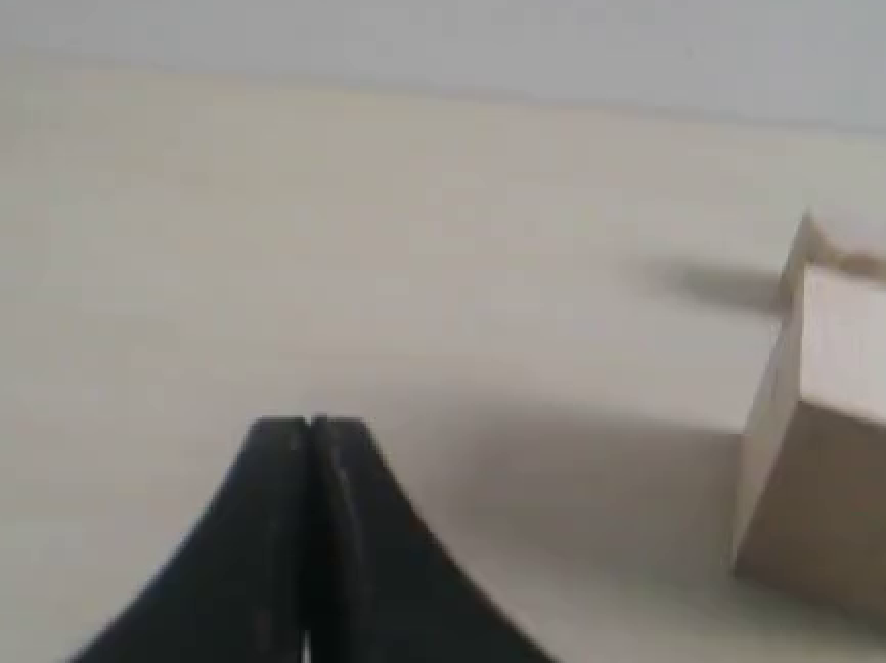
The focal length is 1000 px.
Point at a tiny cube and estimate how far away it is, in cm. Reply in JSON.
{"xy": [844, 252], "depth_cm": 47.6}
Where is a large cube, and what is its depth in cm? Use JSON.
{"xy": [864, 455], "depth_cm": 31.5}
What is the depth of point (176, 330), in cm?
45.2
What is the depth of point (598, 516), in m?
0.375
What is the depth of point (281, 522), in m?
0.091
